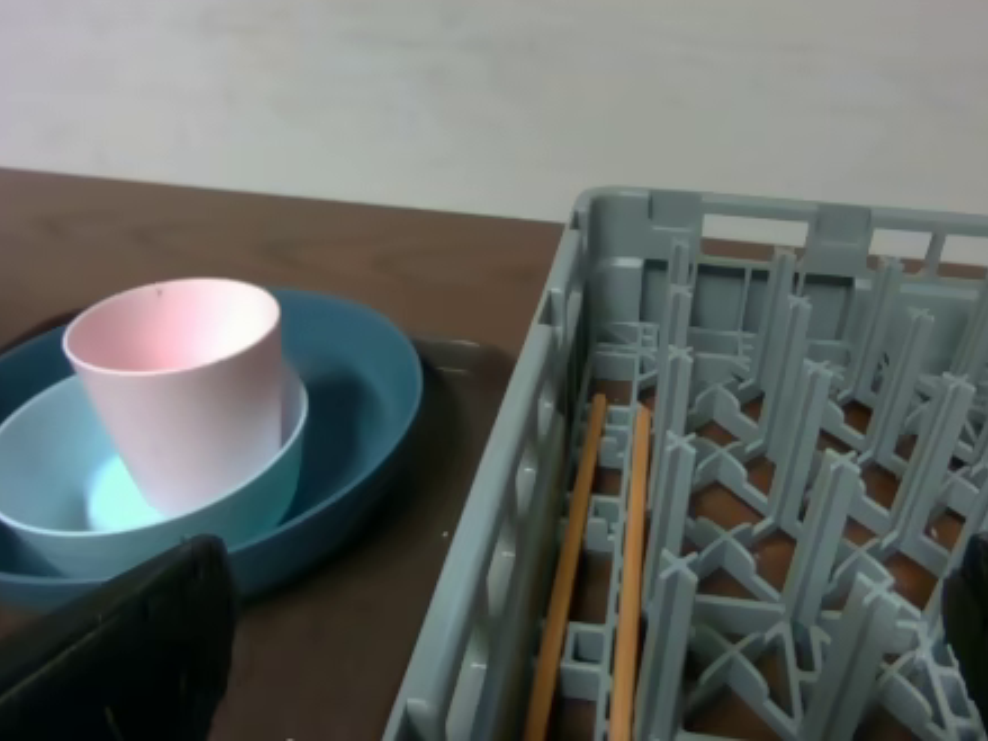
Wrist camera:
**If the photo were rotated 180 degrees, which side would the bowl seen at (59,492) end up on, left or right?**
Right.

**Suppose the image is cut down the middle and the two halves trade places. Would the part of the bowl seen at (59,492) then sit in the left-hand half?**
No.

